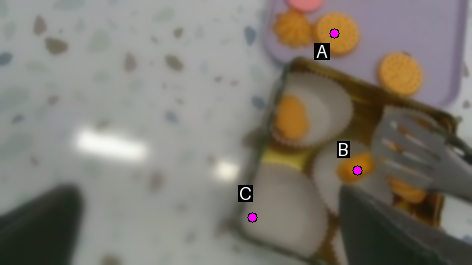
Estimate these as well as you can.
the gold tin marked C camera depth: 40.0 centimeters
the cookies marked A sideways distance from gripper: 11.6 centimeters right
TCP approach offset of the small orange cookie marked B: 13.9 centimeters
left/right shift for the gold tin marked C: 2.7 centimeters right
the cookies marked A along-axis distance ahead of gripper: 29.5 centimeters
